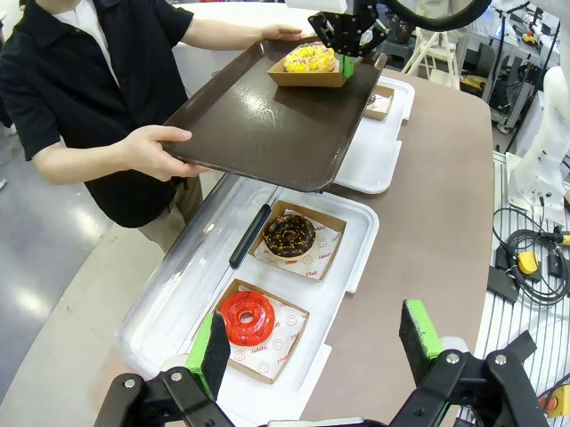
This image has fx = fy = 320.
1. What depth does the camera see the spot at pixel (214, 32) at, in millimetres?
Roughly 648 millimetres.
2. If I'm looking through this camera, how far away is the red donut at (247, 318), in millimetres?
513 millimetres from the camera.
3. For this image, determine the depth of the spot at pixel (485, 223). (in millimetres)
It's roughly 649 millimetres from the lens.
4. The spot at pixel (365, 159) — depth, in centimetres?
Roughly 76.4 centimetres.
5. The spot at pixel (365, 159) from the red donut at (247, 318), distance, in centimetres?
It comes to 47.9 centimetres.
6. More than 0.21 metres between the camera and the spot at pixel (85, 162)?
yes
